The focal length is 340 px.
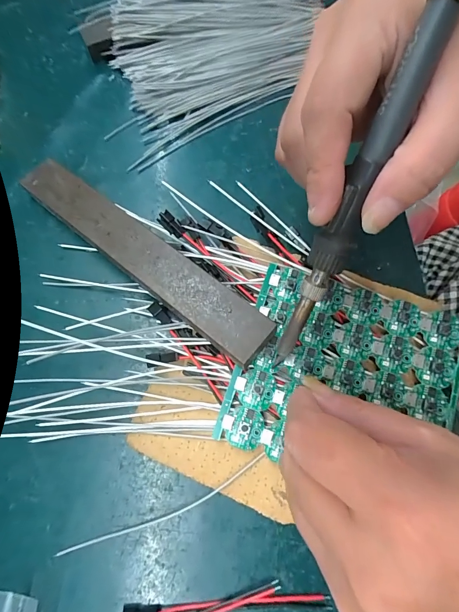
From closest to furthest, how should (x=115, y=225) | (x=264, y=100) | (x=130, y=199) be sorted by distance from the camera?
1. (x=115, y=225)
2. (x=130, y=199)
3. (x=264, y=100)

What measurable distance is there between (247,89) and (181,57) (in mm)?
61

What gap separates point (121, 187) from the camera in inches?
10.19

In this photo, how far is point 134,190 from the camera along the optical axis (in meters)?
0.26

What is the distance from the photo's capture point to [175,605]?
17.3 cm

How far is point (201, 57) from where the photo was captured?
0.28 metres

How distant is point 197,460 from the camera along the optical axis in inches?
7.58

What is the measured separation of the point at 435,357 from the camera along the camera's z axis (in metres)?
0.19

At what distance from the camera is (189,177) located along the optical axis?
0.26m

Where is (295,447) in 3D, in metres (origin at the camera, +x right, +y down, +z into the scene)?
(0.025, 0.054, 0.131)

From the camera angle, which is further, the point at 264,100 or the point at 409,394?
the point at 264,100

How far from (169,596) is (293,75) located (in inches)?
14.56

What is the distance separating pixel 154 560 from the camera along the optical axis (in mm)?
179

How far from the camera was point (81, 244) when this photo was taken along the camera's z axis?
0.24 m

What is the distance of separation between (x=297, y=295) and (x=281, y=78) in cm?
20.2

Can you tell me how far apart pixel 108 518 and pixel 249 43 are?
1.179ft

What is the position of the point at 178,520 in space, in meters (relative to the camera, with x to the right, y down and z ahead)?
(-0.028, 0.117, 0.186)

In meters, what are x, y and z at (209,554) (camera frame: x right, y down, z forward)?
(-0.011, 0.129, 0.179)

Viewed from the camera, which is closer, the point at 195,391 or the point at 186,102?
the point at 195,391

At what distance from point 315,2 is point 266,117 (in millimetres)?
119

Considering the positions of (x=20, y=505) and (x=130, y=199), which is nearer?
(x=20, y=505)

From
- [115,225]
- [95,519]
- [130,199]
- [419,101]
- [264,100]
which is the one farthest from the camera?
[264,100]

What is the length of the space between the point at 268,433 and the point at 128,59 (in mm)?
316
